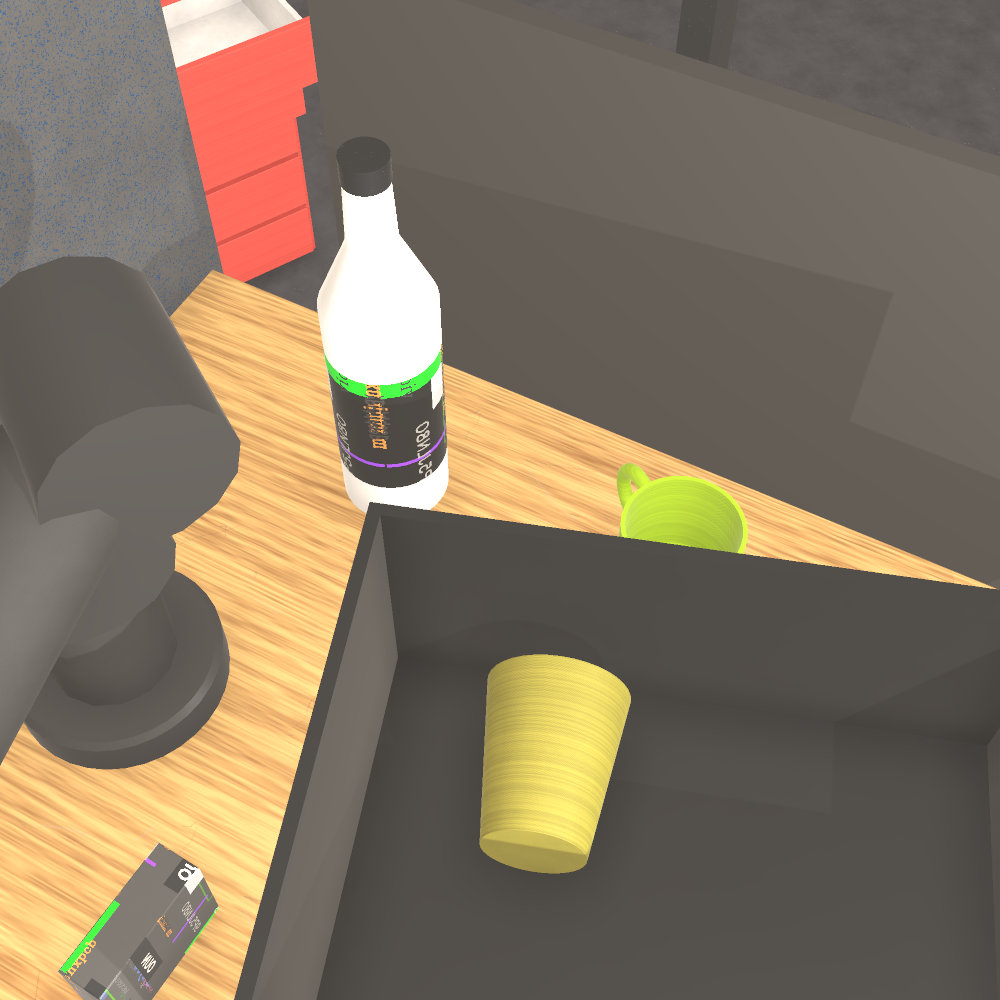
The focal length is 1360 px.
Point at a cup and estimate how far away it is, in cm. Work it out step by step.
Position in the image: (548, 759)
Edges: (549, 872), (560, 656)
Size in the image = √((560 − 549)² + (872 − 656)²) = 216 px
True size ≈ 12.5 cm
Depth = focal length × true size ÷ size in the image = 1360 × 12.5 ÷ 216 = 78.7 cm
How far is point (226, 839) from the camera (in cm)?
83.3
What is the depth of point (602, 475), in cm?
99.3
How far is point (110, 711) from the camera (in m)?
0.844
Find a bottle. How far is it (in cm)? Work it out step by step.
Position in the image: (383, 345)
Edges: (320, 327), (440, 320)
Size in the image = √((440 − 320)² + (327 − 320)²) = 120 px
True size ≈ 7.3 cm
Depth = focal length × true size ÷ size in the image = 1360 × 7.3 ÷ 120 = 82.7 cm
